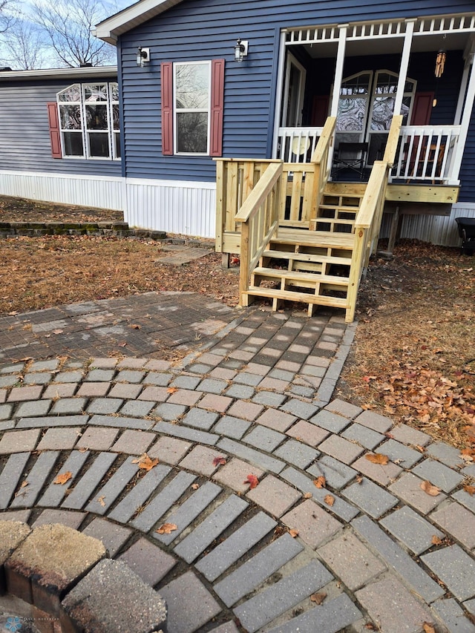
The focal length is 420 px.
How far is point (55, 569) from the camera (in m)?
1.313
